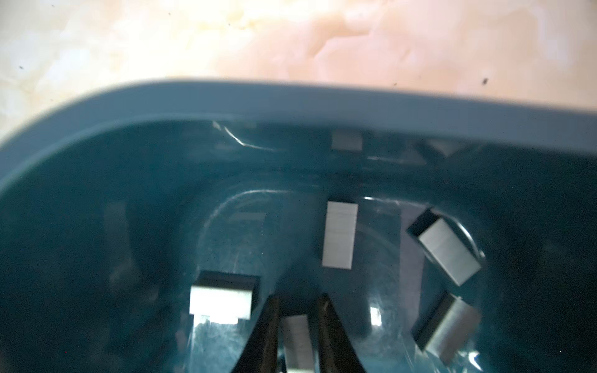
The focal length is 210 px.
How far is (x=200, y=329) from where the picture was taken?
9.8 cm

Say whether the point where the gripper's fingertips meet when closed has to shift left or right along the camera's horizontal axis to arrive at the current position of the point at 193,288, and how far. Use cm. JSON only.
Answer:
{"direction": "left", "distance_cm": 4.4}

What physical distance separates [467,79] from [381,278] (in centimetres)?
8.9

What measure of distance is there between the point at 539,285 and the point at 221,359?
0.430 ft

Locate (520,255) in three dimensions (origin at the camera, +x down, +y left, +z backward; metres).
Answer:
(0.024, -0.084, -0.078)

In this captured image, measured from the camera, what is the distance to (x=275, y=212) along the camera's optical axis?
0.301 ft

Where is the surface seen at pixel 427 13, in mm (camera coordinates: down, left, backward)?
(-70, -56, -89)

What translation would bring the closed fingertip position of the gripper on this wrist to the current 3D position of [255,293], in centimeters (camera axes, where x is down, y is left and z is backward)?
(-0.5, 1.8, -0.1)

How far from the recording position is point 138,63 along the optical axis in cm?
9.6

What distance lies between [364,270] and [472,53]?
99 mm

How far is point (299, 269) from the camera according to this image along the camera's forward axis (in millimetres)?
94

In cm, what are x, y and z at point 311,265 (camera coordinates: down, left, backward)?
(3.3, -0.6, -9.3)

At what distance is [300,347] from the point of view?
9.2cm

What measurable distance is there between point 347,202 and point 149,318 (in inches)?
3.57

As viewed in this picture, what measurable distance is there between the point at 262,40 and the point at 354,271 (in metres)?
0.104

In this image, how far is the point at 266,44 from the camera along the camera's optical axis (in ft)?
0.305

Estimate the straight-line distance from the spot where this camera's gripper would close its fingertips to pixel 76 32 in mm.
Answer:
154

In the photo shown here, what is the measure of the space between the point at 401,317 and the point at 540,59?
11.9cm

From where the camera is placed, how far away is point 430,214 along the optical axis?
0.089m

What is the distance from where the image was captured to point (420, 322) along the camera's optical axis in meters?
0.093

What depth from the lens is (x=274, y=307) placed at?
0.086 meters

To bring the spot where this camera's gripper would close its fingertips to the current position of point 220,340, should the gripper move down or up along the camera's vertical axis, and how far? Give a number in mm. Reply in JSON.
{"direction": "down", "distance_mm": 17}
